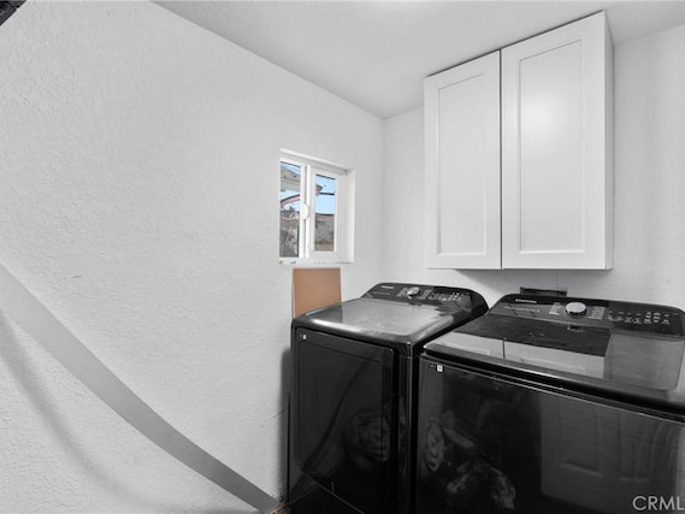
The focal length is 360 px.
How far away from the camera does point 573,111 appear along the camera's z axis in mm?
1409

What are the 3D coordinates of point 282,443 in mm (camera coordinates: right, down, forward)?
(-298, 921, 1749)

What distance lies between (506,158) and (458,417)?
1.11 metres

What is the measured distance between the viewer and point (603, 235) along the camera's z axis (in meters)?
1.35

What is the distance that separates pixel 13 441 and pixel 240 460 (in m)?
0.83

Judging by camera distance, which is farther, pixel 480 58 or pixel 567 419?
pixel 480 58

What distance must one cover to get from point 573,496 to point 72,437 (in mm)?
1448

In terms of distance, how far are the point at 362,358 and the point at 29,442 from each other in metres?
1.07

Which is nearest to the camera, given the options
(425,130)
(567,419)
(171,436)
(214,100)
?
(567,419)

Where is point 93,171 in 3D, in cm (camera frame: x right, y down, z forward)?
(-84, -29, 119)

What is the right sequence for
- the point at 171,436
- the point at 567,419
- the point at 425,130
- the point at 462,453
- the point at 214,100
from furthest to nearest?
the point at 425,130
the point at 214,100
the point at 171,436
the point at 462,453
the point at 567,419

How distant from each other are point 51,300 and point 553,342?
158cm

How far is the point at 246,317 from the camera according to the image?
1613 millimetres

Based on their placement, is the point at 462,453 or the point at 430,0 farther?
the point at 430,0

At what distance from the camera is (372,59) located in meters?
1.68

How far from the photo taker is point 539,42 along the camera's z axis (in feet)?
4.84

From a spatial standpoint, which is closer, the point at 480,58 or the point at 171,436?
the point at 171,436

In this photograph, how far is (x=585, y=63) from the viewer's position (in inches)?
54.4

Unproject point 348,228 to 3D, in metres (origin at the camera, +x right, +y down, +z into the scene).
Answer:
(0.04, -0.18, 2.21)

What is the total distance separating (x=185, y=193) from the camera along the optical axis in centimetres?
141

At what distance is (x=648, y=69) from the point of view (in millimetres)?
1509

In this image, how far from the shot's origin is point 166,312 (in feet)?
4.46

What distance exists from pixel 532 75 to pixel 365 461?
1.68m
